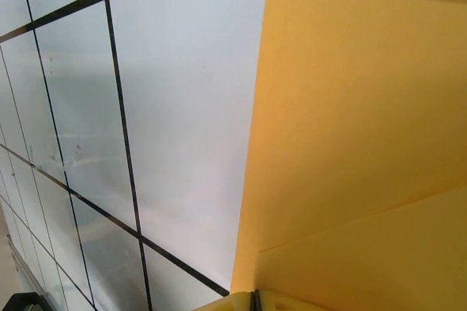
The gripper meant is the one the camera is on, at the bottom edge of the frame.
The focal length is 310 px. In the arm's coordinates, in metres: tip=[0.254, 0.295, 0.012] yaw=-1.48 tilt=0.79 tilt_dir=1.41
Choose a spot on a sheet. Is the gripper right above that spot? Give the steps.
Sheet: at (376, 133)
Going straight down, the gripper lands at: (262, 303)
Gap right in the picture ~ 0.031 m
Gap up in the picture ~ 0.053 m
Picture right, in the arm's axes = (cos(yaw), sin(yaw)) = (cos(-1.48), sin(-1.48)) = (0.091, -0.996)
Picture up, in the arm's axes = (-sin(yaw), cos(yaw)) = (0.996, 0.091)
Move = gap right * picture right + gap up * picture up = 0.031 * (0.091, -0.996) + 0.053 * (0.996, 0.091) = (0.056, -0.026) m
Target = tip + move = (0.254, 0.295) + (0.056, -0.026) = (0.310, 0.269) m
Distance to move = sqrt(0.056**2 + (-0.026)**2) = 0.062 m
Lined up (within 0.02 m)? 0.062 >= 0.02, so no
